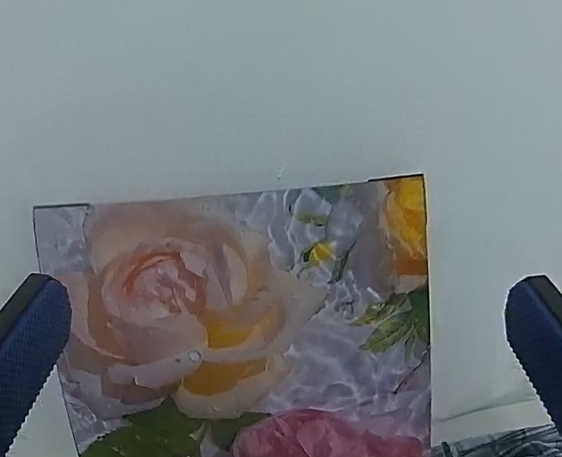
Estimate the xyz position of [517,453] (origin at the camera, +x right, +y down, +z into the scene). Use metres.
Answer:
(0.214, 0.220, 0.428)

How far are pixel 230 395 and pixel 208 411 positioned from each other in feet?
0.072

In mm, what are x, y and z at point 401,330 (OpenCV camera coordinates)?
(93, 82, 406)

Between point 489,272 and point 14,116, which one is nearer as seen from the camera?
point 14,116

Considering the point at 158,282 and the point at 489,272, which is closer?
the point at 158,282

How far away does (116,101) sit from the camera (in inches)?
14.38

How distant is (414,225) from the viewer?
1.302 feet

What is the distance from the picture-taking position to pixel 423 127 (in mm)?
421

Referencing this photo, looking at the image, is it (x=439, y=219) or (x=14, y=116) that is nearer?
(x=14, y=116)

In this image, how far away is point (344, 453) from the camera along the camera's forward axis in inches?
16.30

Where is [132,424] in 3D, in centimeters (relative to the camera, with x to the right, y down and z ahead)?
(-11.4, 15.8, 38.6)

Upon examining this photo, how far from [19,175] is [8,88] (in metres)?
0.066

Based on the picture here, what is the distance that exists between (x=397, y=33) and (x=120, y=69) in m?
0.217

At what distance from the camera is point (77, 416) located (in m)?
0.379

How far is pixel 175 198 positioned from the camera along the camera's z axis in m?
0.369

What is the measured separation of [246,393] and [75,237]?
172 mm

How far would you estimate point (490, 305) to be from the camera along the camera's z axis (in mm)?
497

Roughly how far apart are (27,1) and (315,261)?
11.32 inches

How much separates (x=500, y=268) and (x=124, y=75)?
0.380 meters

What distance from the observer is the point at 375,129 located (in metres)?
0.412

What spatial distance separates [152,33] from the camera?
356mm
